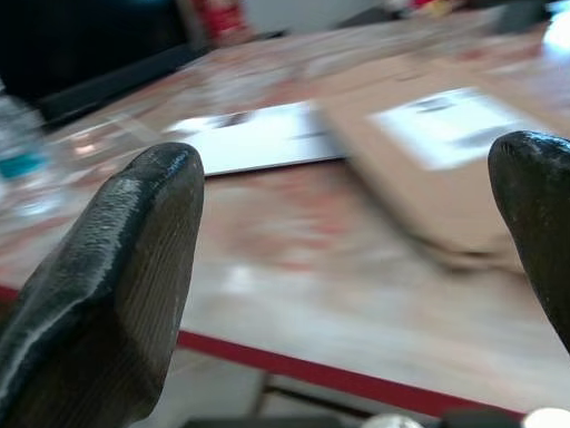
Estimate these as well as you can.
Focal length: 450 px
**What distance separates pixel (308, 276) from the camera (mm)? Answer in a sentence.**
Pixel (308, 276) sits 267 mm from the camera.

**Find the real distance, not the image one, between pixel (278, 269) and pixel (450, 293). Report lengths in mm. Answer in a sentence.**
distance from pixel (278, 269) to pixel (450, 293) is roughly 102 mm

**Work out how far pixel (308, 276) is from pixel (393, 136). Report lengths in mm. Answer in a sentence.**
distance from pixel (308, 276) to pixel (393, 136) is roughly 137 mm

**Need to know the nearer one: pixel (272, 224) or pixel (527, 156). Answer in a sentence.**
Depth-wise, of pixel (272, 224) and pixel (527, 156), the nearer is pixel (527, 156).

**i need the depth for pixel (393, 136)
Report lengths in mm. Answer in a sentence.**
Pixel (393, 136) sits 337 mm from the camera.

